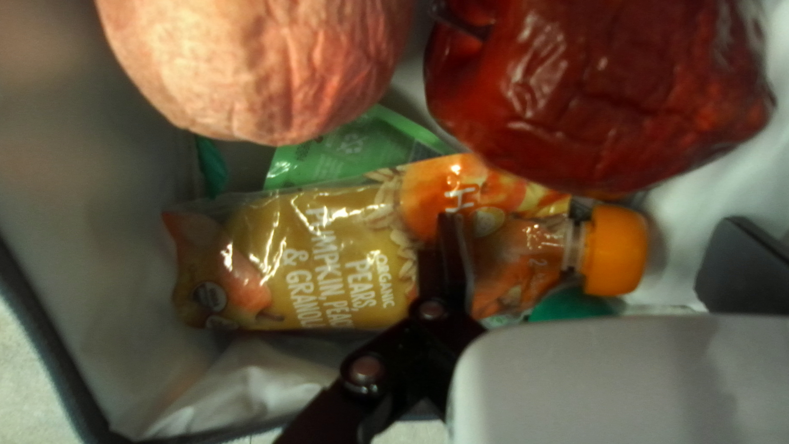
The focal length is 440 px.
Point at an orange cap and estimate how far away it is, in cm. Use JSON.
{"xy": [614, 241], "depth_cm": 14.7}
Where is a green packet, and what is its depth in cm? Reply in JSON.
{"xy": [382, 141], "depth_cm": 15.1}
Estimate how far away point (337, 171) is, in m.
0.15
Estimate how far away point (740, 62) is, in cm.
10.4
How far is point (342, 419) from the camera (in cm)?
9.1
